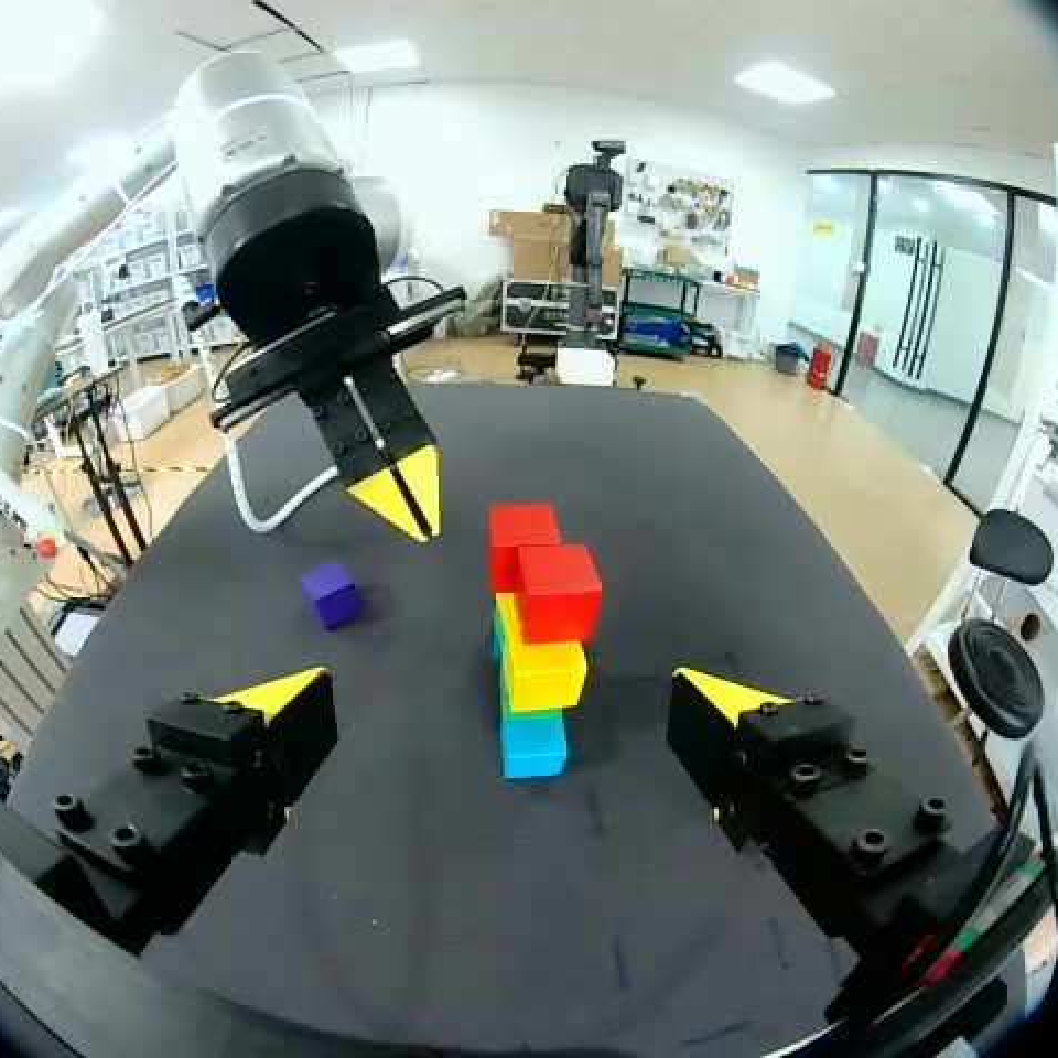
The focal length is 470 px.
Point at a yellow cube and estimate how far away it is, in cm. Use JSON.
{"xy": [545, 673], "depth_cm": 18.2}
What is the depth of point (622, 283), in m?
3.559
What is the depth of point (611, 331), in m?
3.643
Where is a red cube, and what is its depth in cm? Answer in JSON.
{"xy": [560, 589], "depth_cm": 17.9}
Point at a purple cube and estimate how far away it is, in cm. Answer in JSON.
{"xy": [331, 589], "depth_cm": 28.9}
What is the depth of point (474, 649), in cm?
29.5
